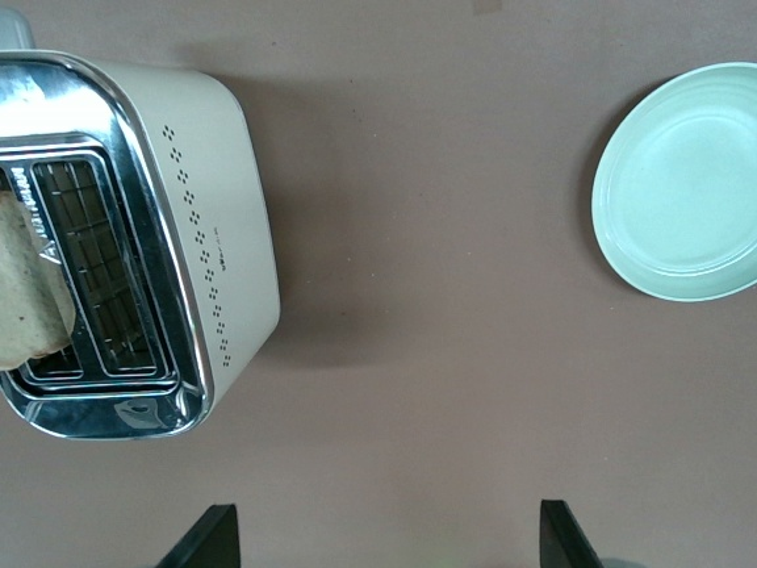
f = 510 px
Input: Can you tell me which way the gripper should slide sideways to line up with the bread slice?
Output: left
Input: which direction should the gripper slide sideways so it gets farther from the mint-green plate at (714, 183)?
Output: left
Input: Tell me if the toaster is on the left or right side of the fingertips as seen in the image.
Output: left
Input: Imagine the robot picked up the mint-green plate at (714, 183) and placed it at the toaster. Would it have moved the object closer to the camera or farther from the camera?
Output: closer
Input: To place the toaster at the bread slice, would a person move it down or up in the picture?
Output: down
